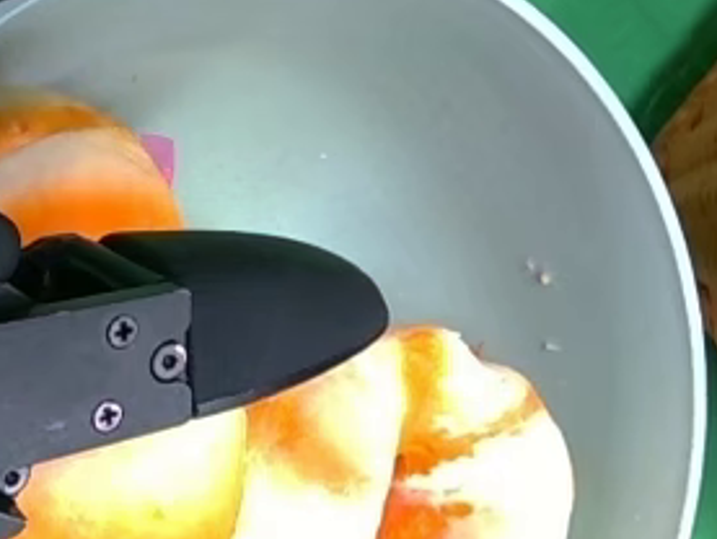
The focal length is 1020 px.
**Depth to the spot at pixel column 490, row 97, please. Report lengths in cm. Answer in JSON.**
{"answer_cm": 25.2}

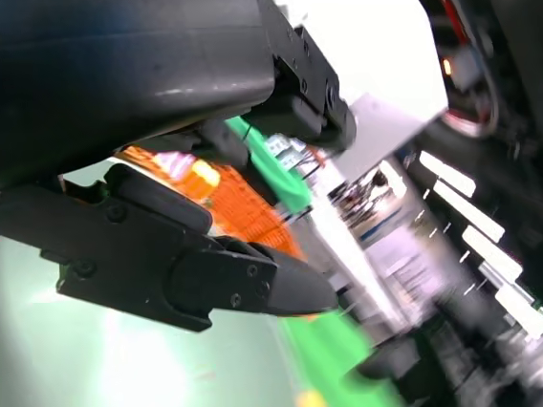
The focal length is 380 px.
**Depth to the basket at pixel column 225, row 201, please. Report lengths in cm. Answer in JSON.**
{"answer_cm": 49.9}

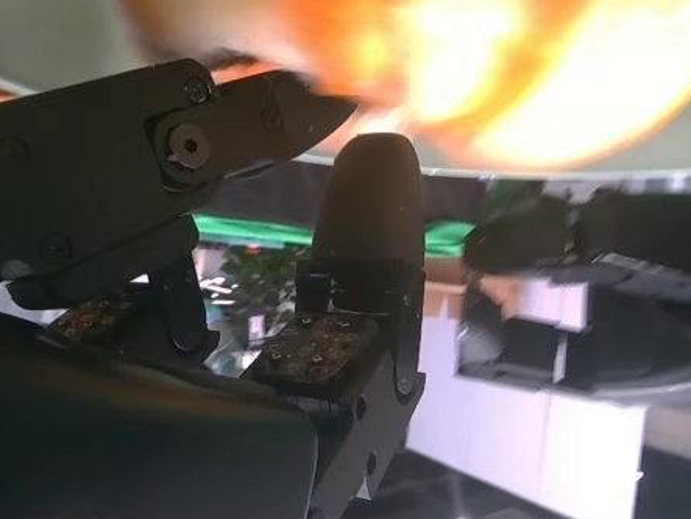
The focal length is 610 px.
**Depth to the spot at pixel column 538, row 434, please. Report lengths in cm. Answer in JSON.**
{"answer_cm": 225.0}

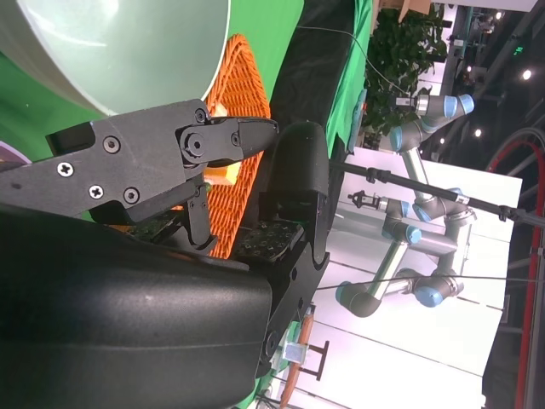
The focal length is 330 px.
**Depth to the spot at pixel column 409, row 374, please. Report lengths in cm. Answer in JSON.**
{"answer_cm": 168.2}

